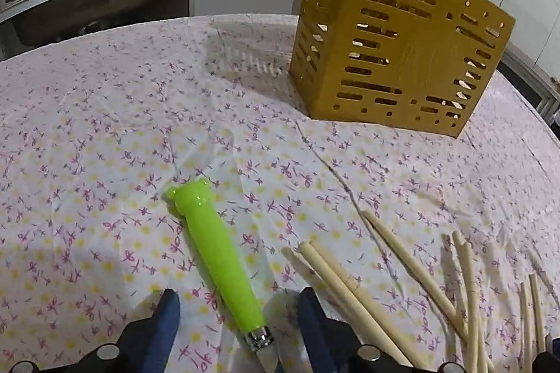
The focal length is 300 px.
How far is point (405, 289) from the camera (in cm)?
13.1
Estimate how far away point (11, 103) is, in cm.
19.3
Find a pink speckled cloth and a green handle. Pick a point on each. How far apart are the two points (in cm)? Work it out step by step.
Pink speckled cloth: at (15, 227), depth ≈ 13.3 cm
Green handle: at (209, 234), depth ≈ 13.1 cm
Gap across the image ≈ 11.0 cm
Depth gap = 13.3 − 13.1 = 0.2 cm
Total distance = √(gap across the image² + depth gap²) = √(11.0² + 0.2²) = 11.0 cm
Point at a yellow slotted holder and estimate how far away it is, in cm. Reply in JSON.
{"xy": [397, 44], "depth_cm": 14.2}
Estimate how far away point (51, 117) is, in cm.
18.0
